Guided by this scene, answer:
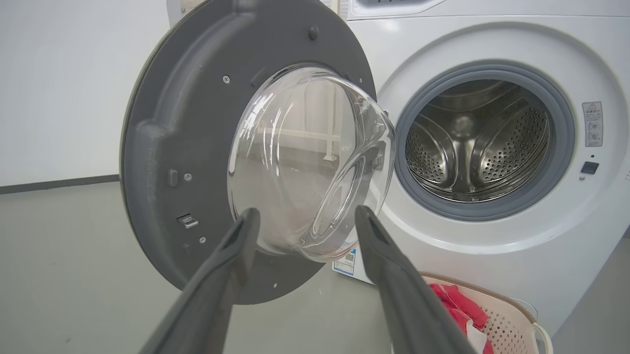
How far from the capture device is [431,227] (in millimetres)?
602

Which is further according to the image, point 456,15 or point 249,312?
point 249,312

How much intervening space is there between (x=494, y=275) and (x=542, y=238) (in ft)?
0.439

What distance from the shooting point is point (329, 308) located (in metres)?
0.655

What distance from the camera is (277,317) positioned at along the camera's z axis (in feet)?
2.033

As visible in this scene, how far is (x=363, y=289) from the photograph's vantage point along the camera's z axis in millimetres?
715

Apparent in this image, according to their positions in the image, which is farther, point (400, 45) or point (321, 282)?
point (321, 282)

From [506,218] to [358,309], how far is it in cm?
43.1

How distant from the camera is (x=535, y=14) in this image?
14.17 inches

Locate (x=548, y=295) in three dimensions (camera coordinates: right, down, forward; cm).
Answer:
(51.8, 23.8, 50.7)

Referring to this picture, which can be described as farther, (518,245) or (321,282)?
(321,282)

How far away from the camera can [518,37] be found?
390 millimetres

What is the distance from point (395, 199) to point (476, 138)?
378 millimetres

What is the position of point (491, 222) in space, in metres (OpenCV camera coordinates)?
(0.398, 0.077, 0.535)

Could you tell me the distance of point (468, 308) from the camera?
0.535 m

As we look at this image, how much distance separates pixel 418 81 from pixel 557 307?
23.25 inches

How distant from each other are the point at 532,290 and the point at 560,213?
193 mm

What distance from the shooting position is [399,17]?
0.460 meters

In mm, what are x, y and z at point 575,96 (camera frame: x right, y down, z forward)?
(451, -163, 390)

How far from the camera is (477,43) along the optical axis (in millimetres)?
424

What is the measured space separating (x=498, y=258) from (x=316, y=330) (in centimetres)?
46.5
